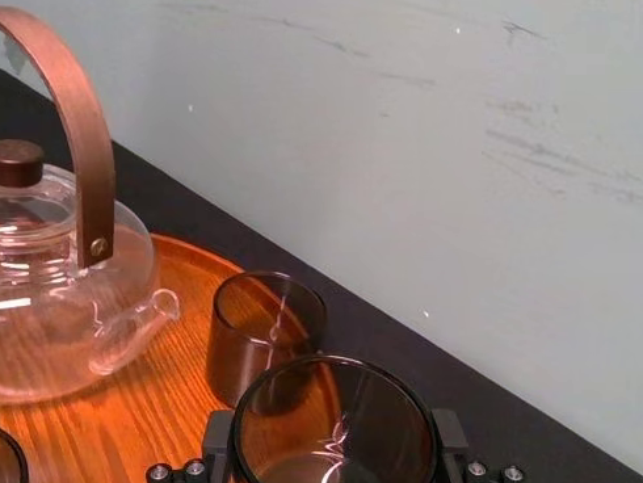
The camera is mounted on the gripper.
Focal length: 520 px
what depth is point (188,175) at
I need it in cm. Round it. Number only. 54
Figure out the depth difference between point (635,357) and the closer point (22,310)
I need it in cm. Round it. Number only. 8
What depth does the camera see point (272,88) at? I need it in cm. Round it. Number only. 44
